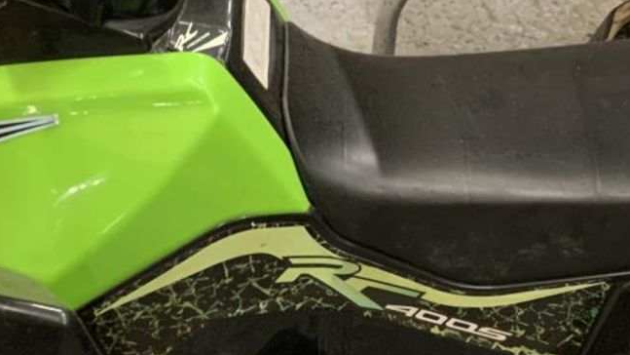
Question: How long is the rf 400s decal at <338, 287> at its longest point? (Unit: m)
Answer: It measures roughly 0.244m.

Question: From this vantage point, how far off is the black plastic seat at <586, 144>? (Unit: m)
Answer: It's about 0.895m away.

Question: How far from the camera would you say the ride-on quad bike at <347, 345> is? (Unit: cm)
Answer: 94.3cm, roughly.

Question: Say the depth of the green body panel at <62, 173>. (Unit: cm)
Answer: 83.4cm.

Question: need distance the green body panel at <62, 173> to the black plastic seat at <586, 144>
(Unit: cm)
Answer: Roughly 25.8cm.

